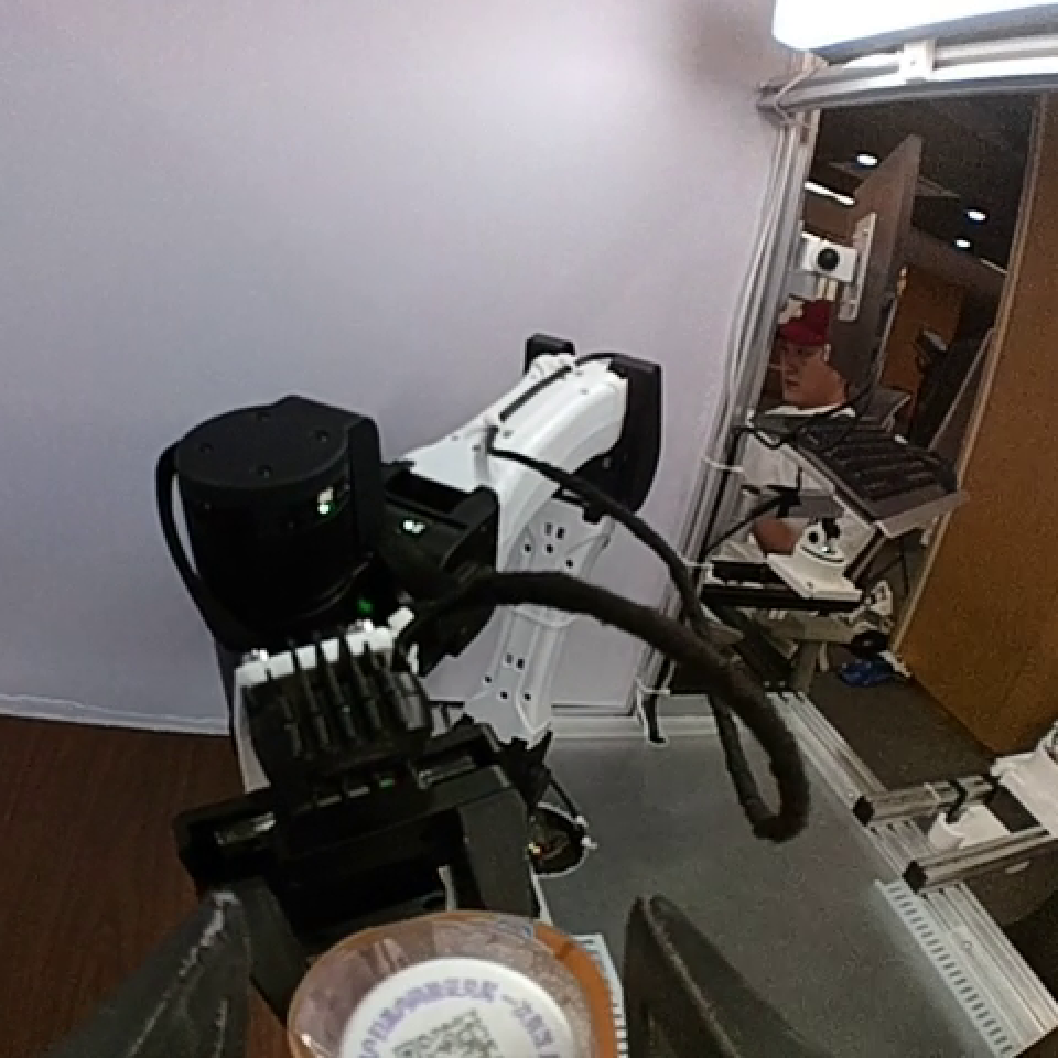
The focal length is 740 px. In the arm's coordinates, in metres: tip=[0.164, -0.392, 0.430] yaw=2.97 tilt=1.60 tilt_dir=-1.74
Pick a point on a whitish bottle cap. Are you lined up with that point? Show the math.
Whitish bottle cap: at (446, 1003)
Spot straight below the gripper: (414, 1041)
Offset right in the image: about 0.005 m
Offset up in the image: about 0.007 m
Image right, in the arm's axes = (cos(yaw), sin(yaw)) = (cos(2.97), sin(2.97)) = (-0.985, 0.171)
Image up, in the arm's axes = (-sin(yaw), cos(yaw)) = (-0.171, -0.985)
Move = offset right * image right + offset up * image up = 0.005 * (-0.985, 0.171) + 0.007 * (-0.171, -0.985) = (-0.006, -0.006) m
Goal = tip + move = (0.164, -0.392) + (-0.006, -0.006) = (0.158, -0.398) m
Length of the move = sqrt((-0.006)^2 + (-0.006)^2) = 0.008 m
Lined up (within 0.02 m)? 0.008 < 0.02, so yes
